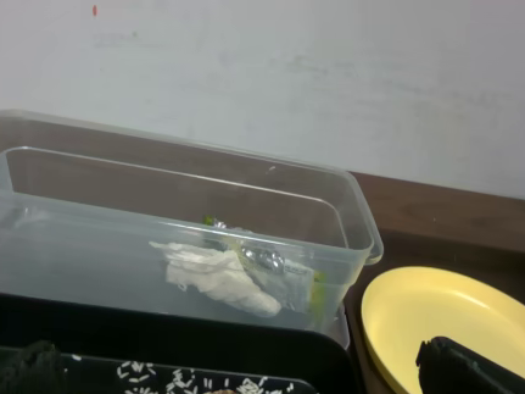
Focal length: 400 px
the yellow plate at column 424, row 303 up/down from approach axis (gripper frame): 6 inches down.
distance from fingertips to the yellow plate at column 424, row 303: 13 inches.
